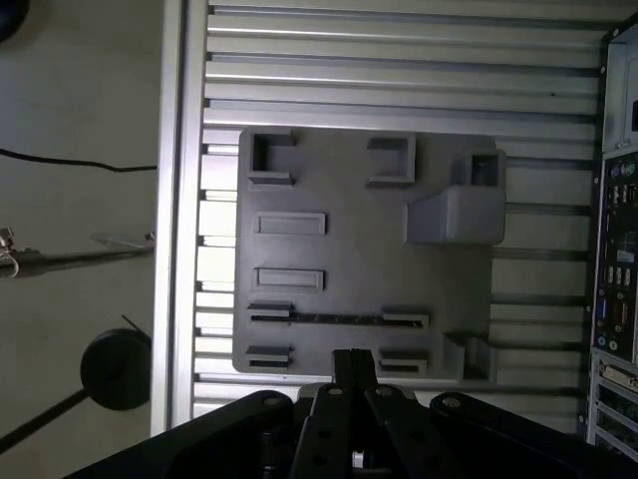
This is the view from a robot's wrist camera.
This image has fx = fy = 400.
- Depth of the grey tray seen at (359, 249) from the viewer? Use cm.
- 33.1 cm
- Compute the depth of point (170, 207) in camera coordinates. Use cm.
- 33.9 cm
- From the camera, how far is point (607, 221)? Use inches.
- 12.4 in
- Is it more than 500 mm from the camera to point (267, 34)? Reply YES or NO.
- NO
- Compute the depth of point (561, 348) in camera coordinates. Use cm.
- 33.9 cm
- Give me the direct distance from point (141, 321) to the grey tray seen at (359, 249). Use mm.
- 1043 mm
